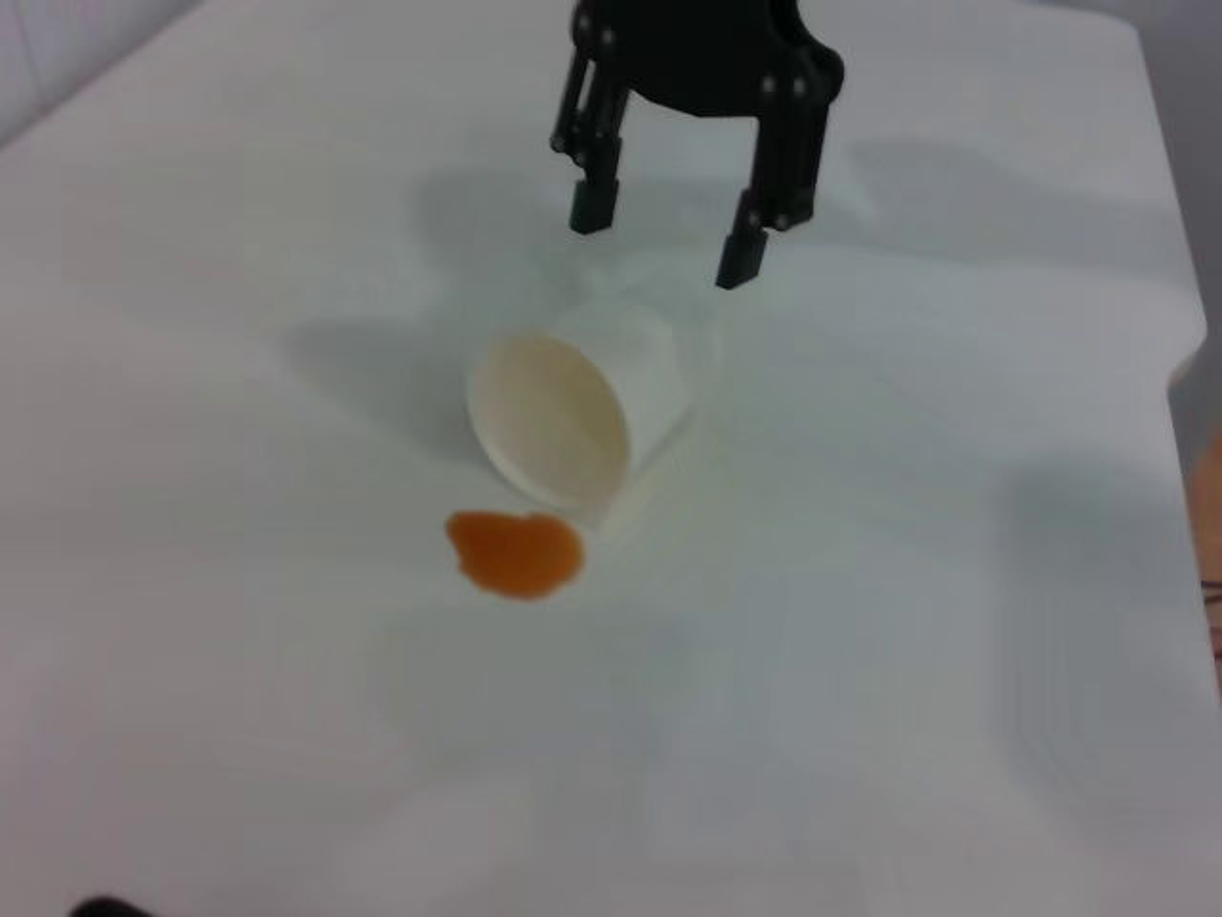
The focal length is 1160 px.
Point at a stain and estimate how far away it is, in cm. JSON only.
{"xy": [516, 554], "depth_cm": 41.1}
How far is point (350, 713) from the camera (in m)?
0.357
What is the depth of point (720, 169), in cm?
62.8
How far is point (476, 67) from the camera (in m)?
0.698
